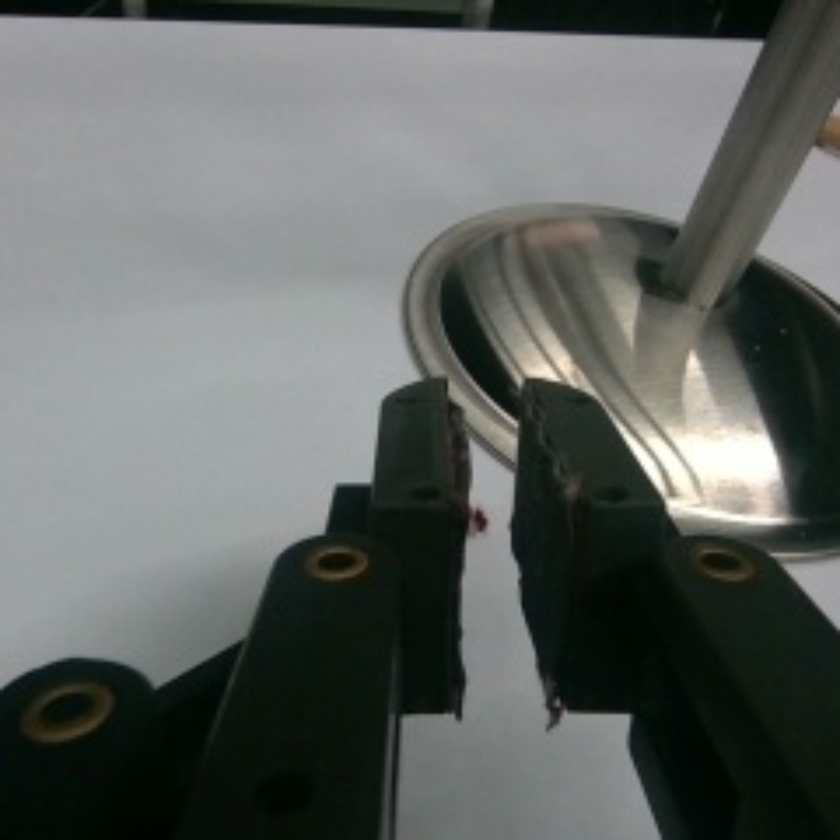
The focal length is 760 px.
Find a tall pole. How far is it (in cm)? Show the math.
Location: (764, 145)
Endpoints: (730, 127), (802, 163)
Apparent span = √((802 - 730)² + (163 - 127)²) = 80 px
Physical span ≈ 1.8 cm
Depth = focal length × physical span / apparent span = 760 × 1.8 / 80 = 17.1 cm
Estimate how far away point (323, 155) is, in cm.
26.8
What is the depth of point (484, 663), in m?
0.135
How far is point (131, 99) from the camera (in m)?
0.275
